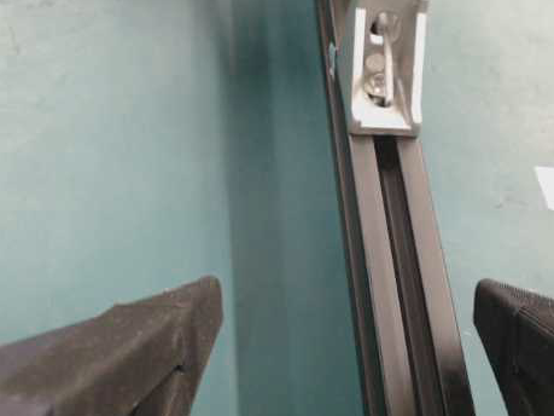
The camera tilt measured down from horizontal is 52°.
